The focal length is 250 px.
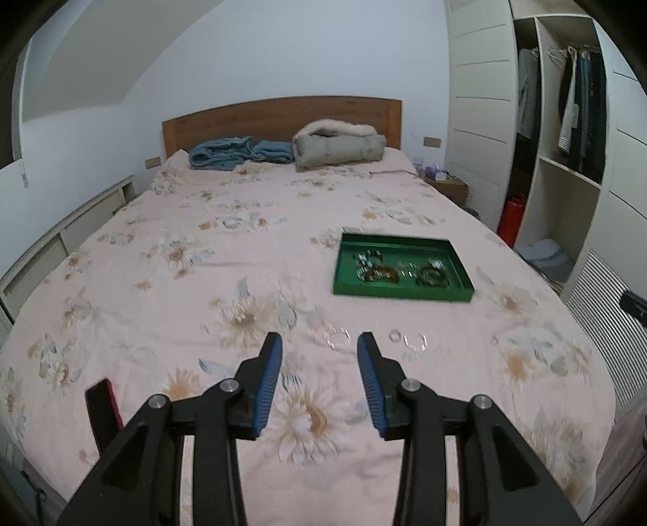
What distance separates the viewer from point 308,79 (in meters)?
1.412

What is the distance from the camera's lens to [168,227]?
0.821 metres

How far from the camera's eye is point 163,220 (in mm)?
882

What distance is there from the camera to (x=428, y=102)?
1541mm

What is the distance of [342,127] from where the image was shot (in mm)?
1338

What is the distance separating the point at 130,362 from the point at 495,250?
96.7 cm

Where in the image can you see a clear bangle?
(339, 338)

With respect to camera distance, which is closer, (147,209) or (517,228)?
(147,209)

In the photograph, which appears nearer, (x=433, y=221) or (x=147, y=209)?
(x=433, y=221)

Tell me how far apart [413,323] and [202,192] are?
3.904ft

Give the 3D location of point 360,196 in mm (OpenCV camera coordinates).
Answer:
(166, -311, 978)

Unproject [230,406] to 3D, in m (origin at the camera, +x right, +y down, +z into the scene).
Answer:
(-0.029, 0.044, 0.069)

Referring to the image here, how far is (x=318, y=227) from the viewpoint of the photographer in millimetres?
750

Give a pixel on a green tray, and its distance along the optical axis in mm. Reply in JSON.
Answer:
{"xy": [400, 293], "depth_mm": 474}

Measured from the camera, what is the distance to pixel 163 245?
0.696 metres

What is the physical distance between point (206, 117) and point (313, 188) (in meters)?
1.208

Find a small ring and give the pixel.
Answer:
(394,335)

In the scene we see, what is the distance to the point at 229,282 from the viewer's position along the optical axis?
1.748 feet

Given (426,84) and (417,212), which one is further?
(426,84)

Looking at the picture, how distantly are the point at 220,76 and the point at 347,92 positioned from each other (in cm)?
97.2

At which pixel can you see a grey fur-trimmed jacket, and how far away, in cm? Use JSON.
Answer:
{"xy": [340, 148], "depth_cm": 128.1}
